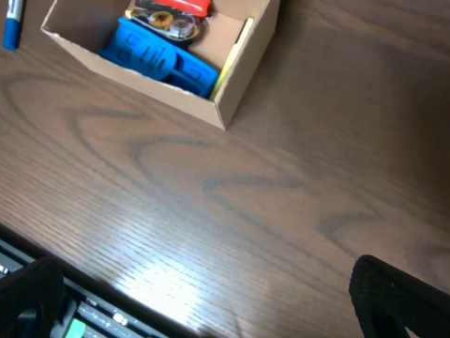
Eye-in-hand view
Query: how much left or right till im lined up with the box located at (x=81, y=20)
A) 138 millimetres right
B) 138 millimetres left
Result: B) 138 millimetres left
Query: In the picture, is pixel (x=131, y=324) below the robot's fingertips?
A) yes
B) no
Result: A) yes
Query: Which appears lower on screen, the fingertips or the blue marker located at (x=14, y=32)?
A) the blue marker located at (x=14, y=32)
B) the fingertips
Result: B) the fingertips
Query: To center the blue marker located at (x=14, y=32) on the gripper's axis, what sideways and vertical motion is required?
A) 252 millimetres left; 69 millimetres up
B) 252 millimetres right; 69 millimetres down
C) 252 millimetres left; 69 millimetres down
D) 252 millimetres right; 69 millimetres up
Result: A) 252 millimetres left; 69 millimetres up
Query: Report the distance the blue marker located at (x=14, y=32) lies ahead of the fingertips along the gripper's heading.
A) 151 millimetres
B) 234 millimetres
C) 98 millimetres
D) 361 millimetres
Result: D) 361 millimetres
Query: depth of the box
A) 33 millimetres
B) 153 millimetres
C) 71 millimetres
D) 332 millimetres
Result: D) 332 millimetres
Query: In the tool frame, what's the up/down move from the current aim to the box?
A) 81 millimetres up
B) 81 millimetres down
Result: A) 81 millimetres up
